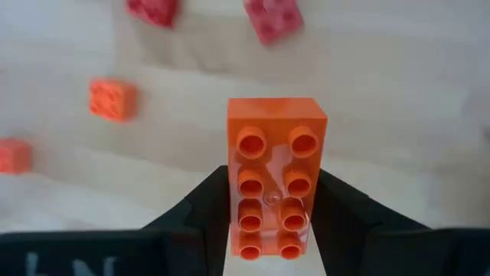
What forward distance along the tool axis separates the fingertips from the square red block located at column 16, row 150?
A) 92 mm
B) 143 mm
C) 223 mm
Answer: B) 143 mm
The gripper needs to line up with the square red block located at column 16, row 150; what side-to-side move does that take?
A) right: 252 mm
B) left: 252 mm
Answer: B) left: 252 mm
In the wrist camera, up or down from the end effector centerline, how far is the orange block located at column 276, row 126?
A) up: 31 mm
B) down: 31 mm
Answer: A) up: 31 mm
